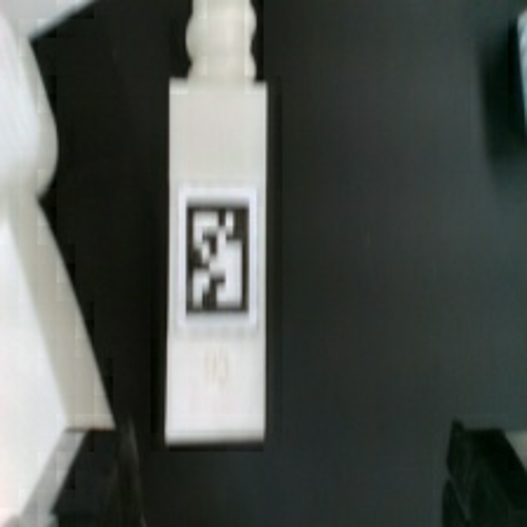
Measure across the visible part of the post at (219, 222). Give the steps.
Actual size ≈ 2.9 cm
Opposite edges: (169, 222), (263, 222)
Size in the image = 263 - 169 = 94 px
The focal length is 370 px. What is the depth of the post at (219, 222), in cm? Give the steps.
Distance = focal length × actual size / size in the image = 370 × 2.9 / 94 = 11.4 cm
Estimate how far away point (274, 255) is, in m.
0.148
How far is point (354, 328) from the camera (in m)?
0.149
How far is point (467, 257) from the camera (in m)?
0.153
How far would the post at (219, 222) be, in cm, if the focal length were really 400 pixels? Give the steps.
Distance = focal length × actual size / size in the image = 400 × 2.9 / 94 = 12.3 cm
